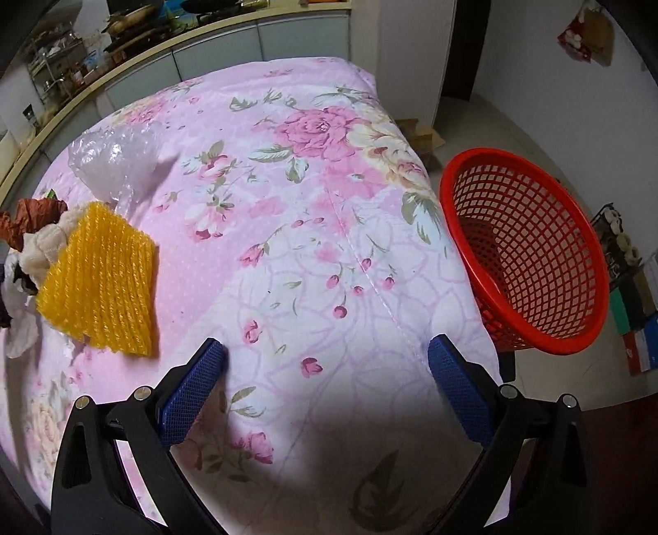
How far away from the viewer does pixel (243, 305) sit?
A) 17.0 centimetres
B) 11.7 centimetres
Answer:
B
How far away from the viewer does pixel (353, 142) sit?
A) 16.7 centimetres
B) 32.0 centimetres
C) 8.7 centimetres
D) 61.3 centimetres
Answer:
A
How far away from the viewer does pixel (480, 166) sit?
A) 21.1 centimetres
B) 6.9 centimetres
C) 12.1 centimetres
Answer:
A
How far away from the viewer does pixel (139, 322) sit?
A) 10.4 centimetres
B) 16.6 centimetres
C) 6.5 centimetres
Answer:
A
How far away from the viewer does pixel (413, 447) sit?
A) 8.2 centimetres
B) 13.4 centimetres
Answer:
A
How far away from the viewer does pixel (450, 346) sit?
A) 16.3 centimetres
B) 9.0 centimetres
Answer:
B
